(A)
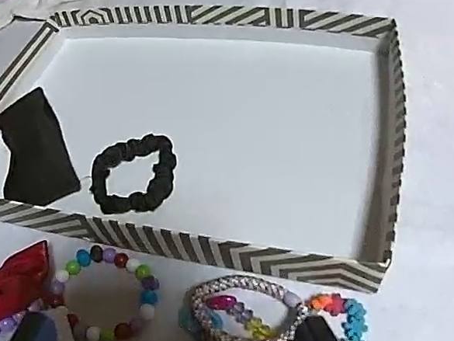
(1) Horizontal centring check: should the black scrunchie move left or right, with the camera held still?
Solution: right
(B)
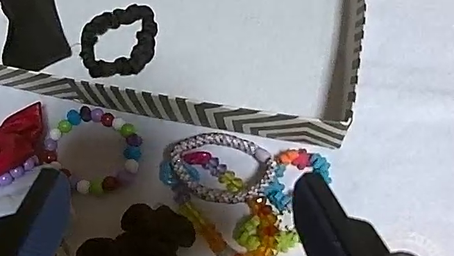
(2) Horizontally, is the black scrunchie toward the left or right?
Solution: left
